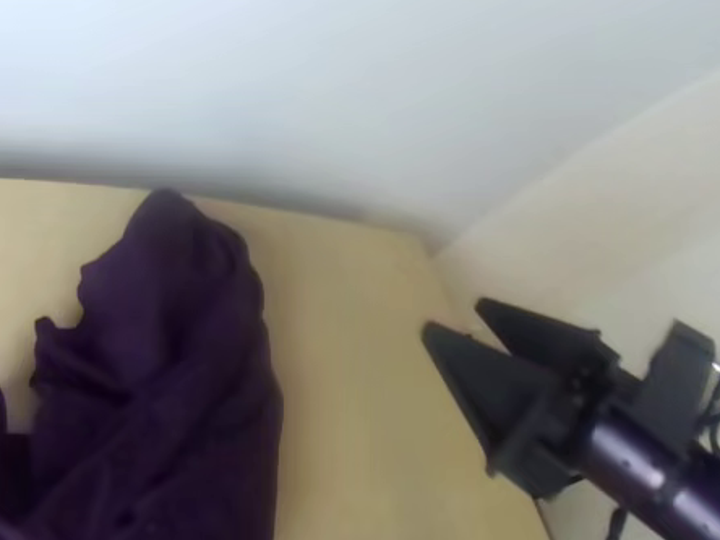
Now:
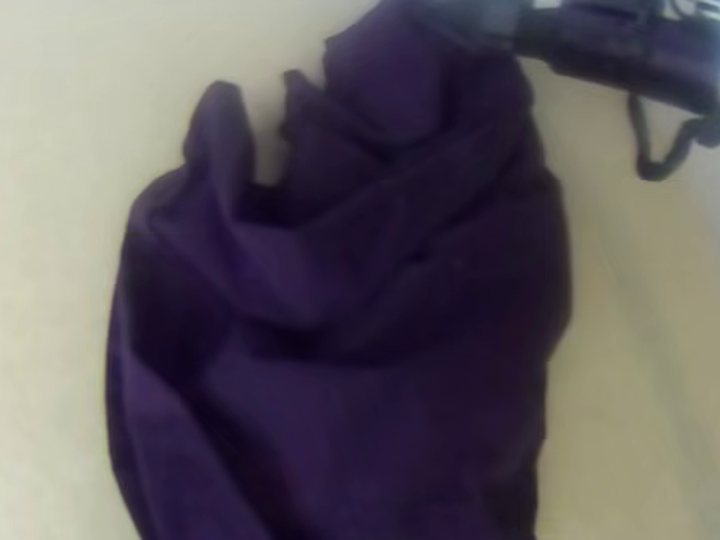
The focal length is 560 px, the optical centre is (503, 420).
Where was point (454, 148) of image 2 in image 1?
[172, 393]
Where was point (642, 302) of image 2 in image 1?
[387, 487]
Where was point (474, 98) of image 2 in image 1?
[199, 329]
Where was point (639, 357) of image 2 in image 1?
out of view
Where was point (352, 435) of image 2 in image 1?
out of view
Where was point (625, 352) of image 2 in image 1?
out of view
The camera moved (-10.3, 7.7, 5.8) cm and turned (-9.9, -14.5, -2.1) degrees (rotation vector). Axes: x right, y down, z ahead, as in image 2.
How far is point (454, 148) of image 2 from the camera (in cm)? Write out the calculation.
Match in image 1: (172, 393)
Lens distortion: too large to triangulate
Depth by eye ≈ 30.3 cm
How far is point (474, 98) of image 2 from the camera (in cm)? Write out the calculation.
Match in image 1: (199, 329)
Lens distortion: too large to triangulate
Depth by eye ≈ 32.7 cm
